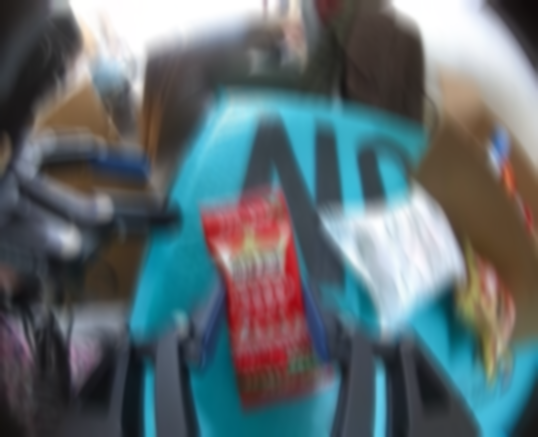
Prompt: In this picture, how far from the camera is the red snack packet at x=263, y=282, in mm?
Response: Estimated at 115 millimeters.

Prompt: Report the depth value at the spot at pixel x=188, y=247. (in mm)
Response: 143 millimeters, roughly.

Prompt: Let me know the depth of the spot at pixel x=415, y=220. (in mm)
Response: It's 108 millimeters away.

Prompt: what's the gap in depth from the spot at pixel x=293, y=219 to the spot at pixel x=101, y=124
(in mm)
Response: It's 429 millimeters farther away.

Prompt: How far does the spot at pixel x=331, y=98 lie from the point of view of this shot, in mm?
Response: Around 535 millimeters.

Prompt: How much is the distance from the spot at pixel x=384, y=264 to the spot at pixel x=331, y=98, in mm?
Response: Straight line: 628 millimeters.

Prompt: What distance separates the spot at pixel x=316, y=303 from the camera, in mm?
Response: Looks like 92 millimeters.

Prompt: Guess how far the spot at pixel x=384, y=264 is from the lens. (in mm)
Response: The spot at pixel x=384, y=264 sits about 102 millimeters away.

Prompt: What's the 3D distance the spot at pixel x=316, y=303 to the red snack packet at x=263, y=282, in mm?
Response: roughly 35 millimeters

